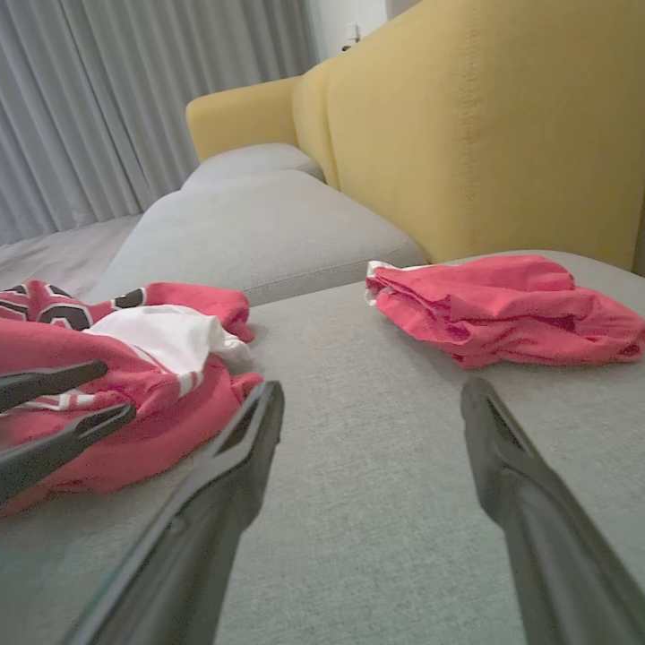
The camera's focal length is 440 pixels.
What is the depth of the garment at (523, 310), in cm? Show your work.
True span ≈ 16.2 cm
Edges: (385, 315), (627, 307)
Span in pixels = √((627 − 385)² + (315 − 307)²) = 242 px
Distance from the camera = focal length × true span ÷ span in pixels = 440 × 16.2 ÷ 242 = 29.5 cm
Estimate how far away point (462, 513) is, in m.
0.21
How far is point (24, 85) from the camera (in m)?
2.82
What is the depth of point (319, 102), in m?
1.54
